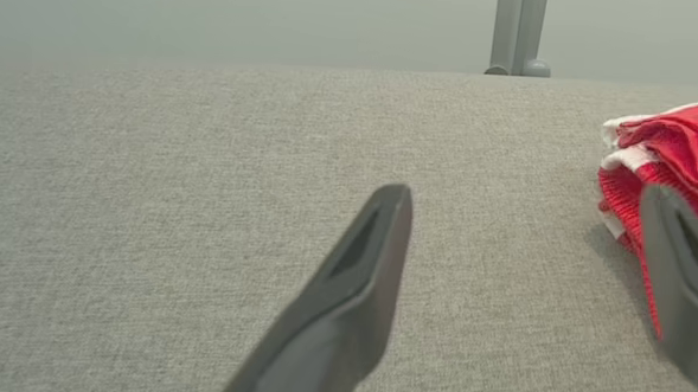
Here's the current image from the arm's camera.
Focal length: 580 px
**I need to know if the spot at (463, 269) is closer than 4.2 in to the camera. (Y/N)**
N

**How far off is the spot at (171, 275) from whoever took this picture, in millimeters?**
262

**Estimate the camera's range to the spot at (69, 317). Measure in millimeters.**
247

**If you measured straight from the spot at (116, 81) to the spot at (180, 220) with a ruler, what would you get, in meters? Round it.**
0.17

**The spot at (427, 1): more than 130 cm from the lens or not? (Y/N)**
N

